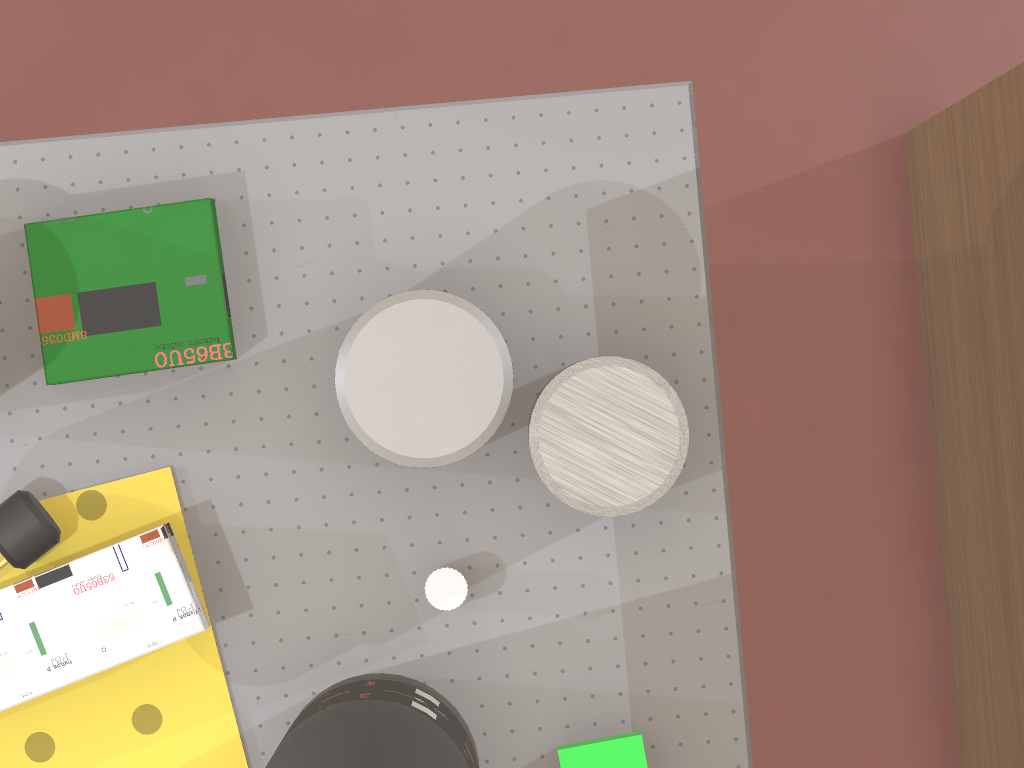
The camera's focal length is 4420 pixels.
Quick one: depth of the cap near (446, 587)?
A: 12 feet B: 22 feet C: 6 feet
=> C: 6 feet
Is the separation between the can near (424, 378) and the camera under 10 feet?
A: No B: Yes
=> B: Yes
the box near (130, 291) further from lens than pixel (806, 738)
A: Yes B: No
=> B: No
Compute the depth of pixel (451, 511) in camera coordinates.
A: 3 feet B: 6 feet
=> B: 6 feet
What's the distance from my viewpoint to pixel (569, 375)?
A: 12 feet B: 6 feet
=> B: 6 feet
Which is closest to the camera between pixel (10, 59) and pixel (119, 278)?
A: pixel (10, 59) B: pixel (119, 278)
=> B: pixel (119, 278)
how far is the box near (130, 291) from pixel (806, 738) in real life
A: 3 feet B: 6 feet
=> A: 3 feet
